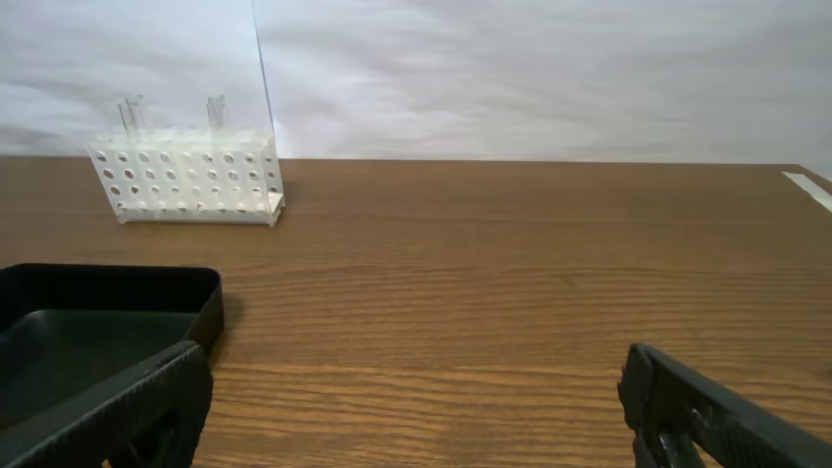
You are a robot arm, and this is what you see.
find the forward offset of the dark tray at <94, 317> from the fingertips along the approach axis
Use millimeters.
195 millimeters
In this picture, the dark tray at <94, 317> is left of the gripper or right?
Left
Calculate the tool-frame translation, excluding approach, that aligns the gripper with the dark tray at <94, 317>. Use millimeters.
Left: 266 millimeters / down: 147 millimeters
